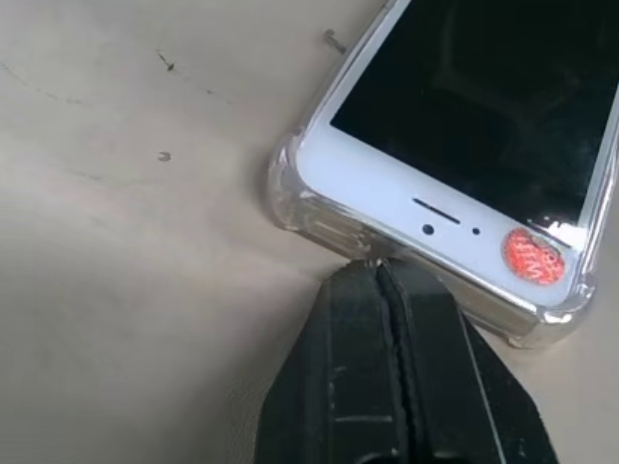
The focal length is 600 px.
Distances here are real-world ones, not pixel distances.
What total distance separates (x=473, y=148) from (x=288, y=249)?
4.1cm

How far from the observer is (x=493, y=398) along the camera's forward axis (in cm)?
6.3

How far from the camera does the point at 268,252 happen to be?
0.11m

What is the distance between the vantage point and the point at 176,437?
8.6 cm

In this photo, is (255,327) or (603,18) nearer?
(255,327)

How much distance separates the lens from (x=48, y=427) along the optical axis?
8.4cm

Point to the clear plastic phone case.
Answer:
[288,192]

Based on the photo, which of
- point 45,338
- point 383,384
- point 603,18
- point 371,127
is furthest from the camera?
point 603,18

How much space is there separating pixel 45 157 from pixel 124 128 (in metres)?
0.01

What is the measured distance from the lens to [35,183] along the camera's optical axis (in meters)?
0.10

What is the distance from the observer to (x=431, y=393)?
0.203ft

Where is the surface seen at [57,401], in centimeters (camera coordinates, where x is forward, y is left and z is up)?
(8.6, 3.7, -2.5)

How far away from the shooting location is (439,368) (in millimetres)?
65

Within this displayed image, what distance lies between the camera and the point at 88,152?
107mm

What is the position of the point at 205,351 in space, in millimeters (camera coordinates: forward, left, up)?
(94, 16, -19)

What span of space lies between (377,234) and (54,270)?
53 mm

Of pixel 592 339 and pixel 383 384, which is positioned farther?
pixel 592 339
